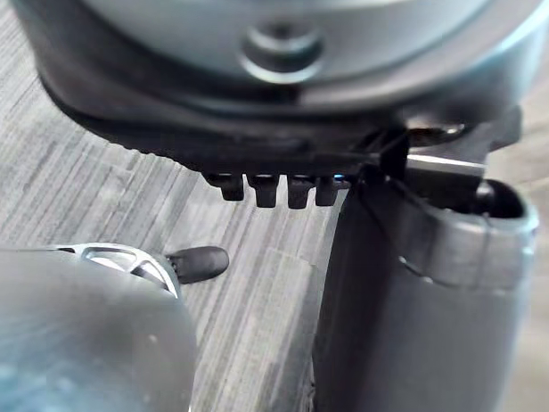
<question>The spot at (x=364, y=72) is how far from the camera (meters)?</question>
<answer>Close to 0.040 meters.</answer>
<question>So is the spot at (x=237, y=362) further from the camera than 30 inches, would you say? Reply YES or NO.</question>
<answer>NO</answer>
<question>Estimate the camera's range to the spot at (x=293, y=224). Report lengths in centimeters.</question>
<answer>It's roughly 61.1 centimeters from the lens.</answer>
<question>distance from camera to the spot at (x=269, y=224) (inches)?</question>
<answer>23.5 inches.</answer>
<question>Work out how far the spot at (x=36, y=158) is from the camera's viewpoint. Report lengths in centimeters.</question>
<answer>Maybe 51.0 centimeters.</answer>
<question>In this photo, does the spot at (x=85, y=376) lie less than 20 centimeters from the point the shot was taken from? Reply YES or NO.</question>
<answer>YES</answer>
